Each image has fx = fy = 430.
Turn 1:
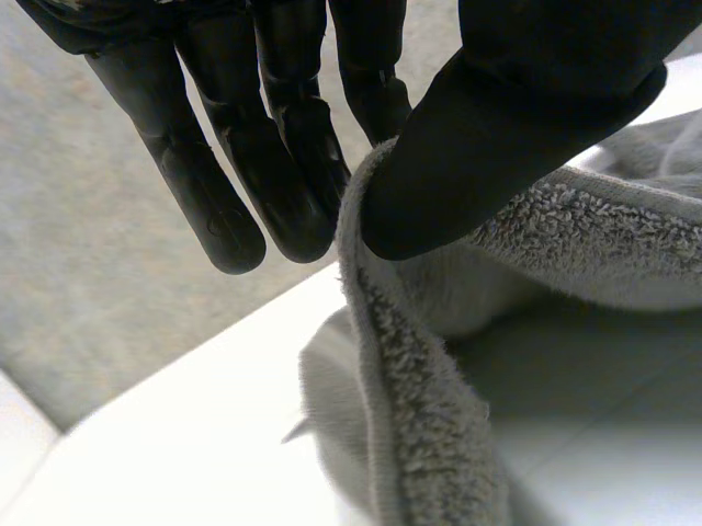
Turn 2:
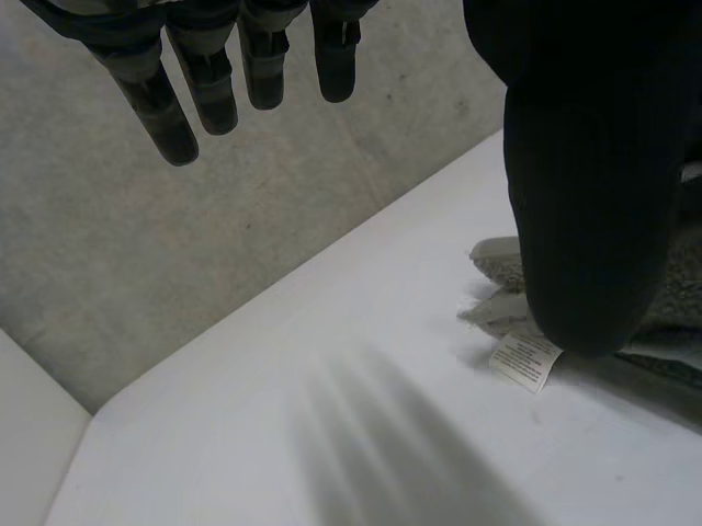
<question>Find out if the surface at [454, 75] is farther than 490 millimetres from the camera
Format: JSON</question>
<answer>{"answer": true}</answer>
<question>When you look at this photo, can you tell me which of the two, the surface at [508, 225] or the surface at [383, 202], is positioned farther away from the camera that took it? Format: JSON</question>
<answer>{"answer": "surface at [383, 202]"}</answer>
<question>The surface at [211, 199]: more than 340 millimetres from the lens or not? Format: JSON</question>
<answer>{"answer": true}</answer>
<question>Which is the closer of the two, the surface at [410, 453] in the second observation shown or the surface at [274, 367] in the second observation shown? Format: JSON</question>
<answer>{"answer": "surface at [410, 453] in the second observation shown"}</answer>
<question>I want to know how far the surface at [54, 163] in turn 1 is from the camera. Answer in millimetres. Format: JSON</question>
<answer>{"answer_mm": 599}</answer>
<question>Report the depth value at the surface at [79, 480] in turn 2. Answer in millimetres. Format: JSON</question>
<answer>{"answer_mm": 488}</answer>
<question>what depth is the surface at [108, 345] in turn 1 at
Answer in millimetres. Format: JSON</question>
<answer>{"answer_mm": 663}</answer>
